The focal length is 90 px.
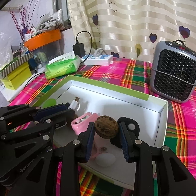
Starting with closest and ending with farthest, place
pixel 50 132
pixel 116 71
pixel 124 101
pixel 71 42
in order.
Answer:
pixel 50 132 < pixel 124 101 < pixel 116 71 < pixel 71 42

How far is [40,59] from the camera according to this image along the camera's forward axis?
0.471 metres

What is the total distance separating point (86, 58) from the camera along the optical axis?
0.371 metres

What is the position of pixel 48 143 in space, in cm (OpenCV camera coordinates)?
(-4.7, 4.0, 6.9)

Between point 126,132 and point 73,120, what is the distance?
8.0 cm

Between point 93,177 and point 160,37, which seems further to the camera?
point 160,37

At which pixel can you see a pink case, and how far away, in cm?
[84,123], 13.4 cm

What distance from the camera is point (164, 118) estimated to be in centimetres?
11.7

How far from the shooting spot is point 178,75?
0.437 ft

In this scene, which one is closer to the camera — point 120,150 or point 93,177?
point 93,177

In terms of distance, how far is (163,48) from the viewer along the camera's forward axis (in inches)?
5.10

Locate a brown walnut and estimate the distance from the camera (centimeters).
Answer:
(106, 127), 10.3 centimeters

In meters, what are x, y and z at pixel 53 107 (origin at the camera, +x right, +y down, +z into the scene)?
(-0.068, 0.014, 0.129)

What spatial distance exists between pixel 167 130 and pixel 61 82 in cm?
26.2

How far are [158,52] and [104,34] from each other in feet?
1.078

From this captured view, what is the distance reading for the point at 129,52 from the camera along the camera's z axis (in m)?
0.408

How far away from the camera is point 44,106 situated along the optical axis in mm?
168

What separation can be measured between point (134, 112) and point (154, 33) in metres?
0.369

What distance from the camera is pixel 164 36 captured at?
0.264 m
